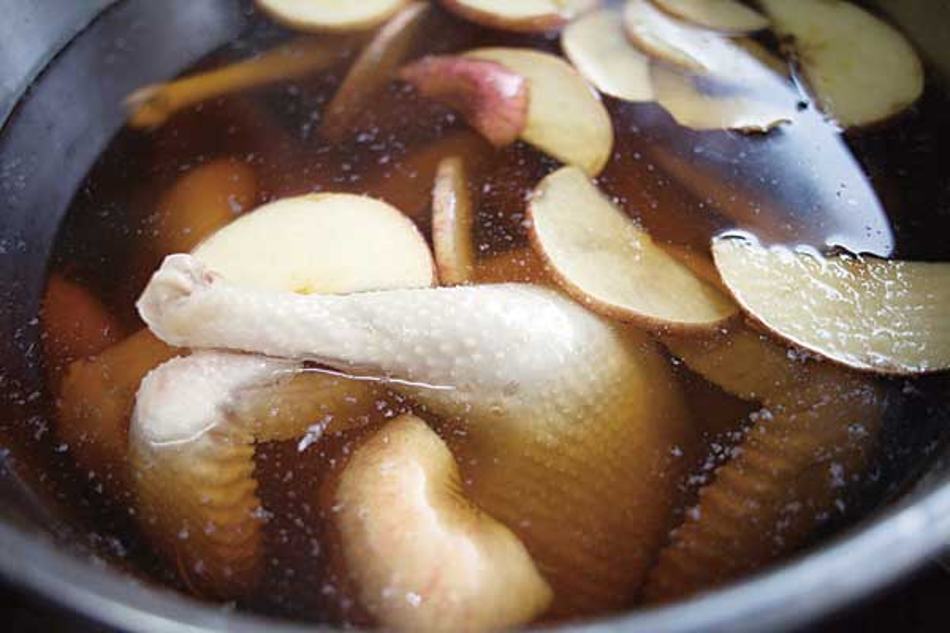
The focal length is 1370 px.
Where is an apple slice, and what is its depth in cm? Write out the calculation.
Pixel: (336, 253)
Edge pixels: (200, 247), (428, 247)
Size in pixels = 428 − 200 = 228 px
True size ≈ 6.5 cm
Distance from the camera = focal length × true size ÷ size in pixels = 1370 × 6.5 ÷ 228 = 39.1 cm
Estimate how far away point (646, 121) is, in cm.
43.1
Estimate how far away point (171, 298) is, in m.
0.348
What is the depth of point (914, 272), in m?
0.381
